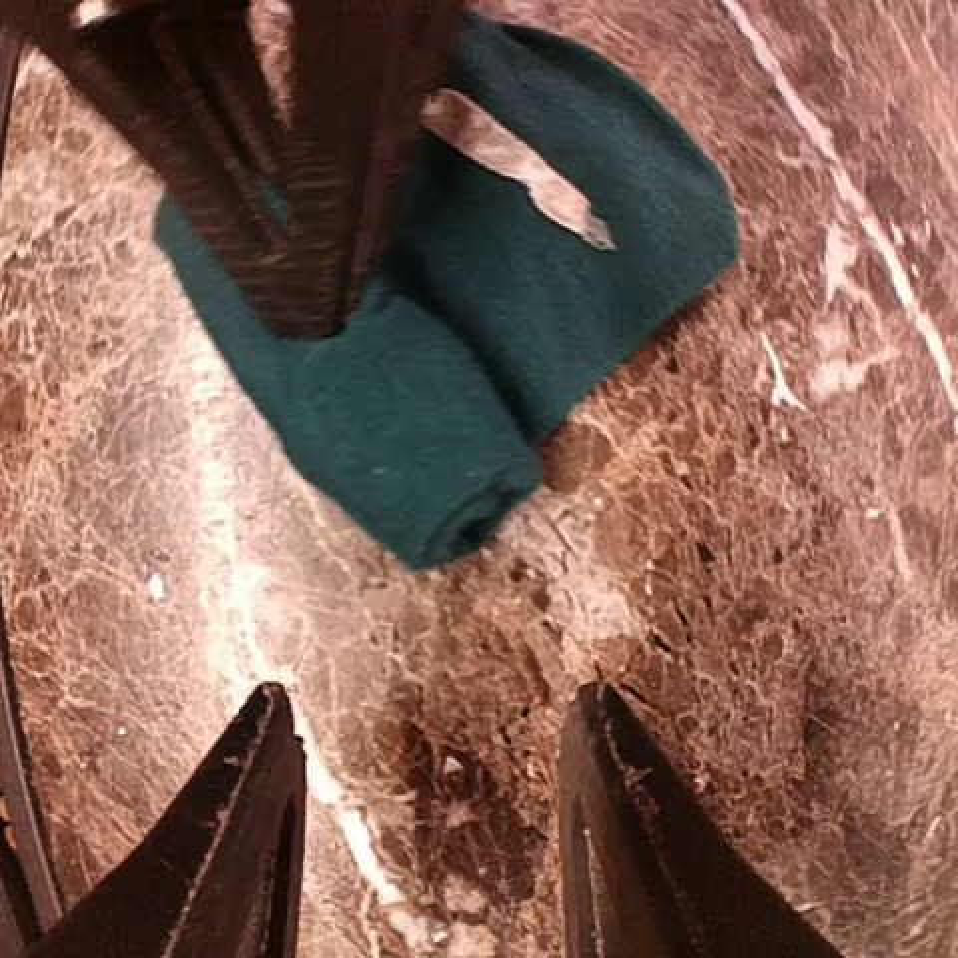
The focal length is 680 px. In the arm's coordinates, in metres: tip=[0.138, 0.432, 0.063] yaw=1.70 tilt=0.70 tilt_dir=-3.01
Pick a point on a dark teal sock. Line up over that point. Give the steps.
Dark teal sock: at (493, 318)
Where the gripper would land: (438, 658)
Offset right in the image ≈ 0.011 m
Offset up in the image ≈ 0.065 m
Image right, in the arm's axes = (cos(yaw), sin(yaw)) = (cos(1.70), sin(1.70)) = (-0.129, 0.992)
Image up, in the arm's axes = (-sin(yaw), cos(yaw)) = (-0.992, -0.129)
Move = offset right × image right + offset up × image up = 0.011 × (-0.129, 0.992) + 0.065 × (-0.992, -0.129) = (-0.066, 0.003) m
Target = tip + move = (0.138, 0.432) + (-0.066, 0.003) = (0.072, 0.435) m
Length of the move = √((-0.066)² + 0.003²) = 0.066 m
Lined up before moving (within 0.02 m)? 0.066 ≥ 0.02, so no
